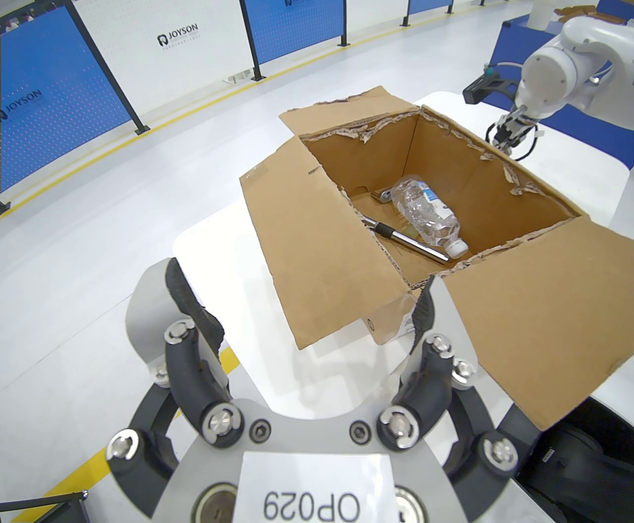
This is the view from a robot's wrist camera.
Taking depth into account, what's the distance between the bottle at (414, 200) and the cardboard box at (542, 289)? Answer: 27 centimetres
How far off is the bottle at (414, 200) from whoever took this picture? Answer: 43 centimetres
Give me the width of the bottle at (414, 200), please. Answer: 6 centimetres
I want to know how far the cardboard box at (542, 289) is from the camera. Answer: 20 centimetres
